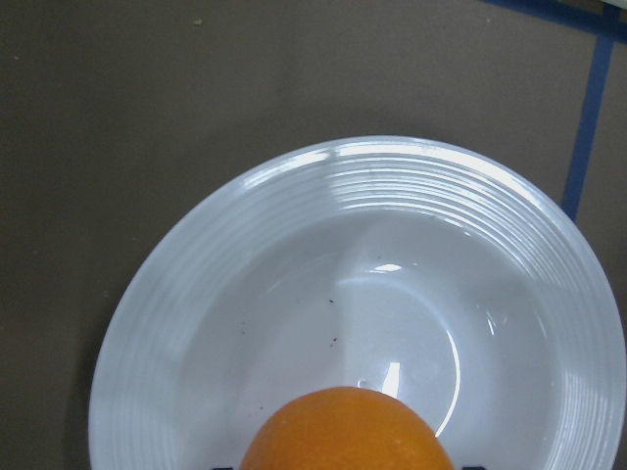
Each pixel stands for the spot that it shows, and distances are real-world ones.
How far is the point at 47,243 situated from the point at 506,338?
0.662 ft

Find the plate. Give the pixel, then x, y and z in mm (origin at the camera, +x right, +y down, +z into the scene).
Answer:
[391, 176], at (30, -23, 173)

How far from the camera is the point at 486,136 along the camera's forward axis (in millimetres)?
214

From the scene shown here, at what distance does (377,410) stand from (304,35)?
0.503ft

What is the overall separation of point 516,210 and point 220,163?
12.4cm

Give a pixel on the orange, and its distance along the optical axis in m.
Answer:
[346, 431], 0.132 m

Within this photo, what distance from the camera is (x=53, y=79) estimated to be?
0.182 m

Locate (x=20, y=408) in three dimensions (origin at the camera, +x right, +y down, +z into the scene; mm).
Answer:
(-121, 71, 187)

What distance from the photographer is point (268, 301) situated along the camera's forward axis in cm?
18.7

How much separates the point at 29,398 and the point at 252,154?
137 mm

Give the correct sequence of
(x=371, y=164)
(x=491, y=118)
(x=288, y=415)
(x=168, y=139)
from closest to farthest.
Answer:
(x=288, y=415), (x=371, y=164), (x=168, y=139), (x=491, y=118)

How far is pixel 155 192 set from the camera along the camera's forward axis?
191mm

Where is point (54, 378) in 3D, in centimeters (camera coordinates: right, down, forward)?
(-10.8, 5.9, 18.8)

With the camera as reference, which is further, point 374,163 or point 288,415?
point 374,163

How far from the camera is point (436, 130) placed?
0.688ft

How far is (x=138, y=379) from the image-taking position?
163 mm

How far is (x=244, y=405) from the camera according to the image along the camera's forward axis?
0.638ft

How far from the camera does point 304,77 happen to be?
19.8cm

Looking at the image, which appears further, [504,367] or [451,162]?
[504,367]
